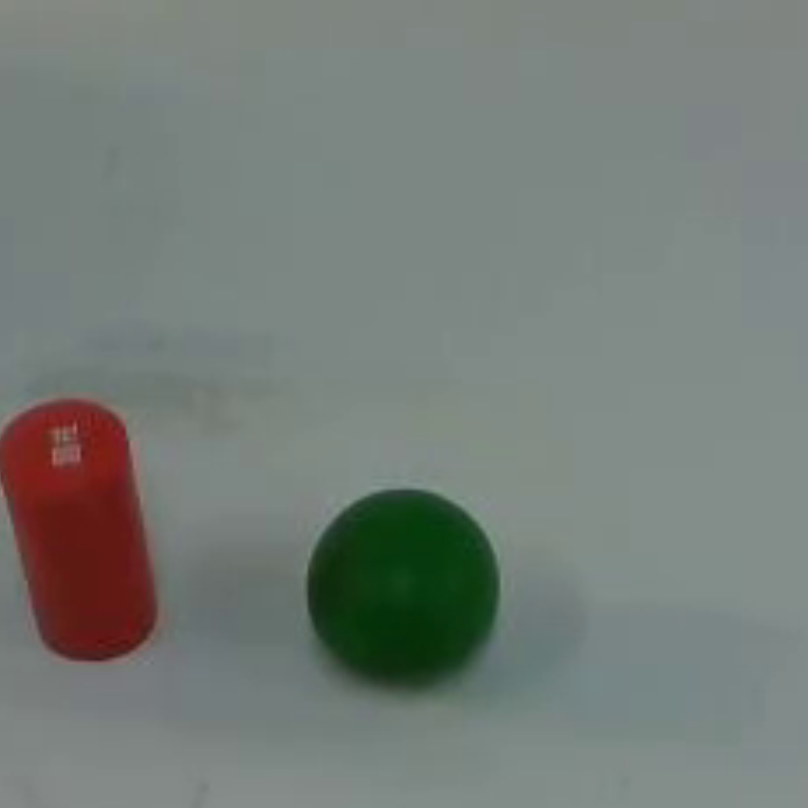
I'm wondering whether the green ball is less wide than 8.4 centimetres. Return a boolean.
true
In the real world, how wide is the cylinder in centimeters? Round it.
around 3 centimetres
